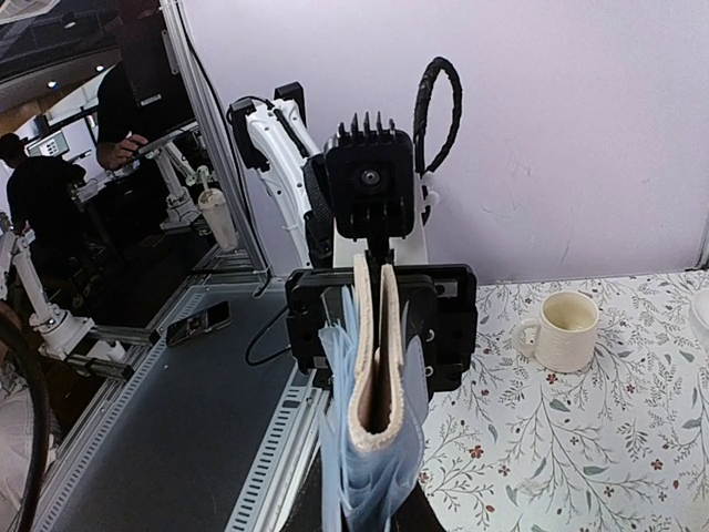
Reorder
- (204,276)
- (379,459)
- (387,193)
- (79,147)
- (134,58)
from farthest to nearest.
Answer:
(79,147)
(204,276)
(134,58)
(387,193)
(379,459)

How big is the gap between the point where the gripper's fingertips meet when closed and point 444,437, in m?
0.427

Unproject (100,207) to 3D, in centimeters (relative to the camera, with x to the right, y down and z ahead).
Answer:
(-236.3, -52.1, 291.7)

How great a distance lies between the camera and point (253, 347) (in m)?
0.697

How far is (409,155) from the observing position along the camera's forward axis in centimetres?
15.0

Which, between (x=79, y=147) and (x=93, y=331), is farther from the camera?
(x=79, y=147)

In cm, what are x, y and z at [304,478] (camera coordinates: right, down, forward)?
(-7.0, 28.7, 44.9)

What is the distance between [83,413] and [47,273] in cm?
234.9

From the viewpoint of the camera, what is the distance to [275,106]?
0.408m

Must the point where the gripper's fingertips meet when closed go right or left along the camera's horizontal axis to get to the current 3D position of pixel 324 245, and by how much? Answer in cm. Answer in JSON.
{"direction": "left", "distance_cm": 2.9}

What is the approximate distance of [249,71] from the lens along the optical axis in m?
0.618

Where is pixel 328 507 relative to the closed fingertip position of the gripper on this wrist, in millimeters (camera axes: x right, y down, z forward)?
(-7, -5, -30)

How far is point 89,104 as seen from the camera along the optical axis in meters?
3.506

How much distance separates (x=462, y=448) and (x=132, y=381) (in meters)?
0.654

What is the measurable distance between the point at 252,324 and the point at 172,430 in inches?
10.96

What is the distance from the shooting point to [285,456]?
1.588ft

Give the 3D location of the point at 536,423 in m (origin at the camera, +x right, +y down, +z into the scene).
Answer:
(0.243, 0.214, 0.438)

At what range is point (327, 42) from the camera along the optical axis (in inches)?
22.28

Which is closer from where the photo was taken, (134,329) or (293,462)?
(293,462)

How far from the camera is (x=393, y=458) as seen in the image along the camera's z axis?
0.065 metres

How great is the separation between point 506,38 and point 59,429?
116.4cm

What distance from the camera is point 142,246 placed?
10.998ft

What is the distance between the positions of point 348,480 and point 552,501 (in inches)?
17.10

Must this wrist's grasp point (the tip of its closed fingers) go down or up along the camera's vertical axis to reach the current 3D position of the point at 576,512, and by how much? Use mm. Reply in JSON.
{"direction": "down", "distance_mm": 236}

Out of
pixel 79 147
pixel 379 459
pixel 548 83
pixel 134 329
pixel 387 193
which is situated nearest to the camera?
pixel 379 459

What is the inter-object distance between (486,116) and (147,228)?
12.067 feet

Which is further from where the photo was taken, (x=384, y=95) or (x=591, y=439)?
(x=384, y=95)
